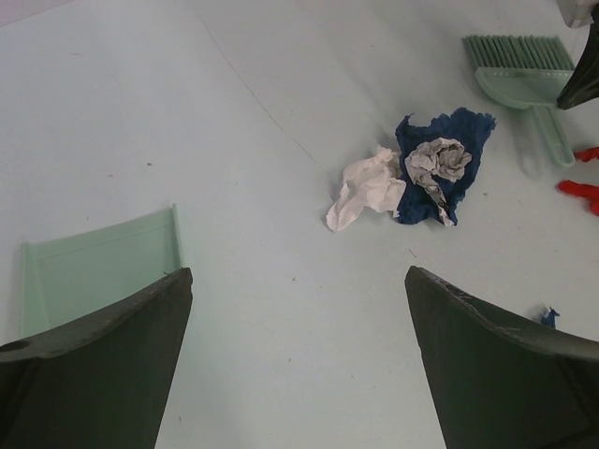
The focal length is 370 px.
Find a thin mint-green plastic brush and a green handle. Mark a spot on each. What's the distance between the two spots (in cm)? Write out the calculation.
Thin mint-green plastic brush: at (522, 72), depth ≈ 42.5 cm
Green handle: at (549, 130), depth ≈ 40.3 cm
Offset across the image ≈ 7.6 cm
Depth offset = 42.5 - 40.3 = 2.2 cm
Total distance = √(offset across the image² + depth offset²) = √(7.6² + 2.2²) = 7.9 cm
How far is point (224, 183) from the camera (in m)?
0.366
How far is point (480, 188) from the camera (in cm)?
37.7
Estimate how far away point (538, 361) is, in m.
0.067
